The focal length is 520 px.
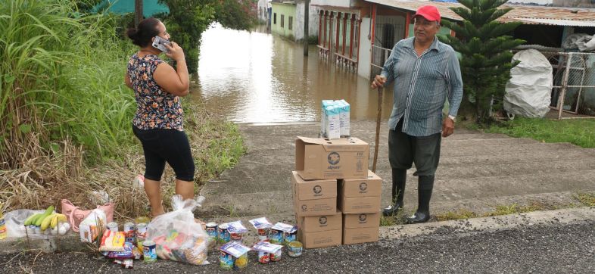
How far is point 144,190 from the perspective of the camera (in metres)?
4.11

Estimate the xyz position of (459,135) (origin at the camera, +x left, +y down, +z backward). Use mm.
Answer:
(-2801, -33, -8938)

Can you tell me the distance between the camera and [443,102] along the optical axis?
386 centimetres

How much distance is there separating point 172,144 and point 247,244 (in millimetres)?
853

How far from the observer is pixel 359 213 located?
11.6 ft

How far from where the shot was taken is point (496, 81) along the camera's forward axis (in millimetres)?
9250

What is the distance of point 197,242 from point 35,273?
0.97 m

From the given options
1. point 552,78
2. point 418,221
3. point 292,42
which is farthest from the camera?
point 292,42

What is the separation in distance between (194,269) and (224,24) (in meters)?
24.6

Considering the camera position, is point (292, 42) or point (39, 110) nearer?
point (39, 110)

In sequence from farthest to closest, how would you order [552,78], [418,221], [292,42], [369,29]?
[292,42], [369,29], [552,78], [418,221]

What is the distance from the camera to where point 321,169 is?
3.47 metres

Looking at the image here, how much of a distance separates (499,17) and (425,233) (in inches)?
305

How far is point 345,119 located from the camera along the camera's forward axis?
12.0 ft

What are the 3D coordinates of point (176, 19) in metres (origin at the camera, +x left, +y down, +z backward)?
(2.70, -2.61, -11.50)

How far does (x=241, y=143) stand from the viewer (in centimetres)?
672

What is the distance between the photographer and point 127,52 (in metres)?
7.98

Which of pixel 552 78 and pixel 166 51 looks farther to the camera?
pixel 552 78

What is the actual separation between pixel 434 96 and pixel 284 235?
1.51 metres

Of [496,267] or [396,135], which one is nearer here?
[496,267]

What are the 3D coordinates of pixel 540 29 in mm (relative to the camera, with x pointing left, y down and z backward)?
(-5624, -2500, -12008)

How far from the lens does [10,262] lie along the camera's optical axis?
3215mm

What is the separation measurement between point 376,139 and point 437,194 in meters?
1.04
